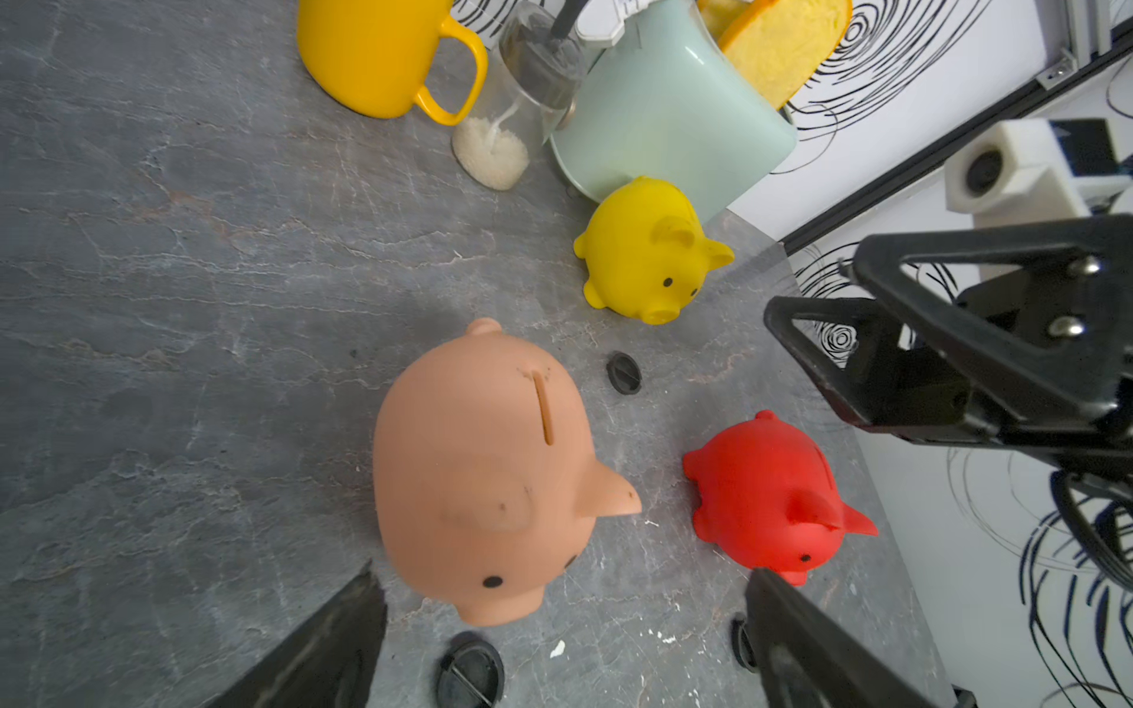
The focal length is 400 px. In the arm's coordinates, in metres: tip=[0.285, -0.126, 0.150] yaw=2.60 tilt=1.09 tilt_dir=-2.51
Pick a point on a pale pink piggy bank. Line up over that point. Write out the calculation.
Pale pink piggy bank: pixel (493, 485)
Where the gripper would land: (444, 583)
Offset right in the picture ≈ 0.001 m
Offset up in the picture ≈ 0.029 m
Picture right, in the arm's axes = (cos(yaw), sin(yaw)) = (cos(2.60), sin(2.60)) = (-0.857, 0.516)
Picture up, in the arm's axes = (-sin(yaw), cos(yaw)) = (-0.516, -0.857)
Move = offset right · picture right + offset up · picture up = 0.001 · (-0.857, 0.516) + 0.029 · (-0.516, -0.857) = (-0.016, -0.024) m
New position = tip + move = (0.285, -0.126) + (-0.016, -0.024) = (0.269, -0.150) m
Distance to move = √((-0.016)² + (-0.024)²) = 0.029 m
Lined up to begin with (within 0.02 m)? 0.029 ≥ 0.02, so no
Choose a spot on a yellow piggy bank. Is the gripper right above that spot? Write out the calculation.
Yellow piggy bank: pixel (647, 249)
Where the gripper would land: (444, 583)
Offset right in the picture ≈ 0.131 m
Offset up in the picture ≈ 0.217 m
Picture right, in the arm's axes = (cos(yaw), sin(yaw)) = (cos(2.60), sin(2.60)) = (-0.857, 0.516)
Picture up, in the arm's axes = (-sin(yaw), cos(yaw)) = (-0.516, -0.857)
Move = offset right · picture right + offset up · picture up = 0.131 · (-0.857, 0.516) + 0.217 · (-0.516, -0.857) = (-0.224, -0.118) m
New position = tip + move = (0.285, -0.126) + (-0.224, -0.118) = (0.061, -0.244) m
Distance to move = √((-0.224)² + (-0.118)²) = 0.253 m
Lined up (within 0.02 m)? 0.253 ≥ 0.02, so no
